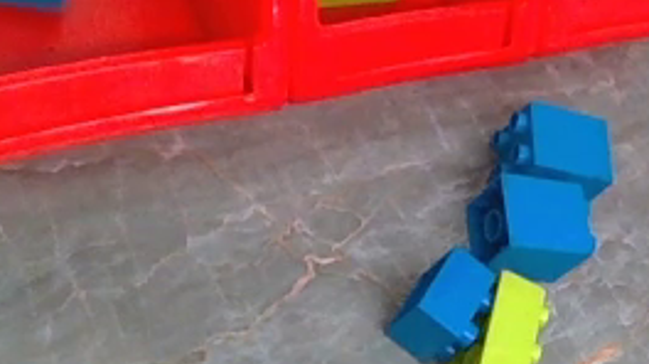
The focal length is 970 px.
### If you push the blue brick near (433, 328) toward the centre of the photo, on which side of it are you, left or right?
right

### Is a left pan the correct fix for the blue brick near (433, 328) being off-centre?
no

